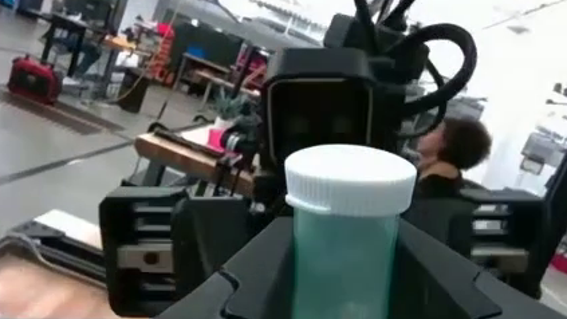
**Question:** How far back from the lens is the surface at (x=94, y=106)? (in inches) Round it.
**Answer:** Estimated at 213 inches.

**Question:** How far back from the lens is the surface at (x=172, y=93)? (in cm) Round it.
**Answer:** Estimated at 541 centimeters.

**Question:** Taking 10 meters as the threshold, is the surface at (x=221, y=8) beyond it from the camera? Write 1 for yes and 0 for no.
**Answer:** 0

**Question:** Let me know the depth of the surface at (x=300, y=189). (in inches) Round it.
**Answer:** The camera is 4 inches from the surface at (x=300, y=189).

